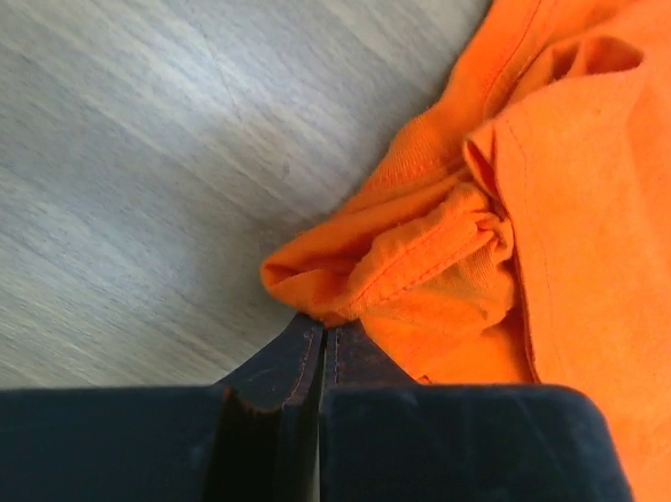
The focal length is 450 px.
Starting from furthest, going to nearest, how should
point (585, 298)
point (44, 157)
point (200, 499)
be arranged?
point (585, 298) > point (44, 157) > point (200, 499)

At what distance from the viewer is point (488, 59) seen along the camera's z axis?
146mm

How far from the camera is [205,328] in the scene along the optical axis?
0.152 meters

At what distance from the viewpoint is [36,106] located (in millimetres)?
128

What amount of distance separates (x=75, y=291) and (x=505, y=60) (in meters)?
0.157

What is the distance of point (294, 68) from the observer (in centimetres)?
14.1

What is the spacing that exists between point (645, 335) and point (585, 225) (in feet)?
0.189

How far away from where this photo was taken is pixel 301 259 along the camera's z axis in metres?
0.140

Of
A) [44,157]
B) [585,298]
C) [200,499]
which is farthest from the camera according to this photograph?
[585,298]

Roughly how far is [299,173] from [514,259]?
0.076 meters

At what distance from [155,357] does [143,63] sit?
0.301 ft

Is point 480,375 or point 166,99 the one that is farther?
point 480,375

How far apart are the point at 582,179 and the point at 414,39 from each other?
71 millimetres

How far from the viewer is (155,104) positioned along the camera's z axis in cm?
13.5

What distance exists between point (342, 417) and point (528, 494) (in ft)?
0.044

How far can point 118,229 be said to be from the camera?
139 mm

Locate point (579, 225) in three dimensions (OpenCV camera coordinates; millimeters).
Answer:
(83, -9, 150)

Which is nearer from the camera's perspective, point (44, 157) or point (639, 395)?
point (44, 157)

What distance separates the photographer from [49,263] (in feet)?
0.450

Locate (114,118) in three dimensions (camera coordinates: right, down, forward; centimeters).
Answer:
(-6.5, -3.9, 13.3)

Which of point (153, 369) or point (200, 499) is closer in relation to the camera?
point (200, 499)

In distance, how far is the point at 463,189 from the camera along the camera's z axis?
135 millimetres

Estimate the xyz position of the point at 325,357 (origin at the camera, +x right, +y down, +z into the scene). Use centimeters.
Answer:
(-0.2, 2.3, 9.6)
